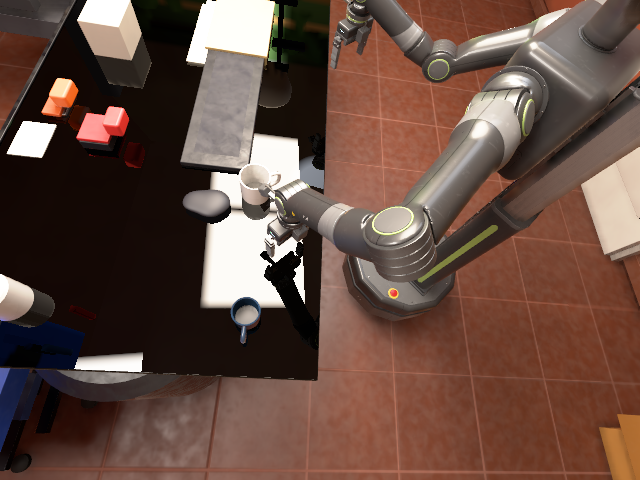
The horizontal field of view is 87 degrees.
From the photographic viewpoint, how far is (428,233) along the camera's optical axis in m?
0.46

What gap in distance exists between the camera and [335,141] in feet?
7.03

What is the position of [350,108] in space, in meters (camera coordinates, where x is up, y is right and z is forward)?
(0.887, 0.206, 2.278)

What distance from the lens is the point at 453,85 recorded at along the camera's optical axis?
2533mm

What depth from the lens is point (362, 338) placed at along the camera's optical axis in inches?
65.65

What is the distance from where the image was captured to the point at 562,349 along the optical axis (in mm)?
1806

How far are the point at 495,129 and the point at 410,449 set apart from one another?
4.817 feet

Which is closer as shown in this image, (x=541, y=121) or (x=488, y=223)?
(x=541, y=121)

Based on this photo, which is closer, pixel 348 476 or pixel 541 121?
pixel 541 121

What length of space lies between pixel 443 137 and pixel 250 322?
1.98m

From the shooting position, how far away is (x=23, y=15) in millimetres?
1430

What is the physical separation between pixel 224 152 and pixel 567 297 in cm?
202.8

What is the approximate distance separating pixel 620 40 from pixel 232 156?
0.93m

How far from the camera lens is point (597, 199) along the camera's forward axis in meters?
2.18

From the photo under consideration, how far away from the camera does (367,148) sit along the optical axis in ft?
7.09

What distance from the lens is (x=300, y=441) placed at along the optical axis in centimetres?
145.0

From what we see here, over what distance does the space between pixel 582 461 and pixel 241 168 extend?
2.02 meters

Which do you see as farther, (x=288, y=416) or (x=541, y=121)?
(x=288, y=416)

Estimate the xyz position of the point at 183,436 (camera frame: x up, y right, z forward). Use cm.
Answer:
(-81.0, -56.3, 139.3)

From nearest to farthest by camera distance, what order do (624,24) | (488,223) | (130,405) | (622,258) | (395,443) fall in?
(624,24)
(488,223)
(130,405)
(395,443)
(622,258)

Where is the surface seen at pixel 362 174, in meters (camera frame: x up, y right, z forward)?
(0.402, 0.261, 2.072)

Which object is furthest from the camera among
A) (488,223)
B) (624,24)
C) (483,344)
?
(483,344)

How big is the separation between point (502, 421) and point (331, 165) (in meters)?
1.61
